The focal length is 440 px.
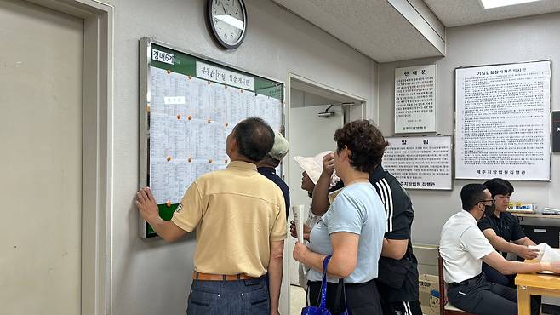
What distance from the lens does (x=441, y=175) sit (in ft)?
13.5

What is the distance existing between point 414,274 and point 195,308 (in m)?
0.94

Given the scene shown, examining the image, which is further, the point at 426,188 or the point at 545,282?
the point at 426,188

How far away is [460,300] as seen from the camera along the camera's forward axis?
271 cm

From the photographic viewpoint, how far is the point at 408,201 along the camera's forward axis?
1.88 m

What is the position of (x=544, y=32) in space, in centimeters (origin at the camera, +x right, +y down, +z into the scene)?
(224, -106, 370)

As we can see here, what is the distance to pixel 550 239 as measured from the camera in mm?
3561

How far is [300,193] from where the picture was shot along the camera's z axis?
4.35 metres

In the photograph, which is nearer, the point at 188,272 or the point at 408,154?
the point at 188,272

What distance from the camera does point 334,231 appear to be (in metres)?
1.52

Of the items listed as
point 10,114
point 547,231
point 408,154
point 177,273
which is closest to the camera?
point 10,114

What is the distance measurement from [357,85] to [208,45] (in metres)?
2.09

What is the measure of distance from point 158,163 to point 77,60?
51 centimetres

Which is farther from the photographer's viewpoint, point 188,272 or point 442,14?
point 442,14

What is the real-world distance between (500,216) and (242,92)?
7.72 feet

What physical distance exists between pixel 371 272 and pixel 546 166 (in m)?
2.85

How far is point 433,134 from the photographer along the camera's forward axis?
13.6ft

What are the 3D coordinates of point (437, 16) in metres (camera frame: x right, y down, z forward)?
(1.34, -1.20, 3.72)

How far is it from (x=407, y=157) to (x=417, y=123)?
1.16ft

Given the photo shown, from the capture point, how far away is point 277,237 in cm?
174

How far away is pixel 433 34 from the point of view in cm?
369

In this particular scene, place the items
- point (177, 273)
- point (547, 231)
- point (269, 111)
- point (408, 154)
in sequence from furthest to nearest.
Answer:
1. point (408, 154)
2. point (547, 231)
3. point (269, 111)
4. point (177, 273)

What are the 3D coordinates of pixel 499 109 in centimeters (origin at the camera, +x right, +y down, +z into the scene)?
(194, -43, 386)
